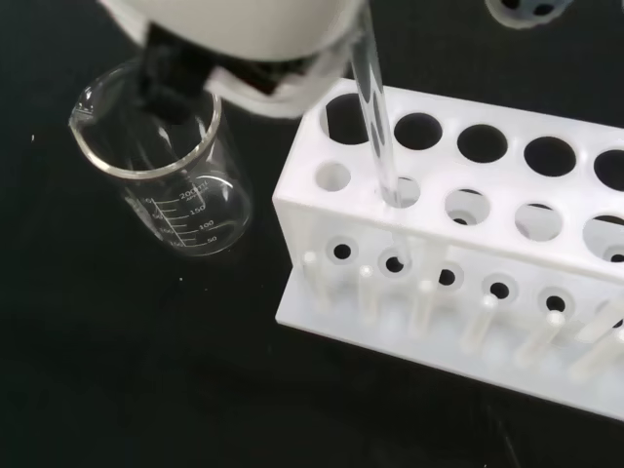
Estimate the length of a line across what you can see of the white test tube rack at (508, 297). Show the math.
Actual size ≈ 13.2 cm
Edge pixels: (437, 366), (486, 105)
Apparent size = √((486 − 437)² + (366 − 105)²) = 266 px
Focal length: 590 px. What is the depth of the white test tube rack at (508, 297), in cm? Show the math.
Depth = focal length × actual size ÷ apparent size = 590 × 13.2 ÷ 266 = 29.3 cm
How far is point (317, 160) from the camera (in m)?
0.267
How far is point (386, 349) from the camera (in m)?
0.311
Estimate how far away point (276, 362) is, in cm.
31.8
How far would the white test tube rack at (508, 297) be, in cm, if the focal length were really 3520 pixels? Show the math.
Depth = focal length × actual size ÷ apparent size = 3520 × 13.2 ÷ 266 = 174.7 cm
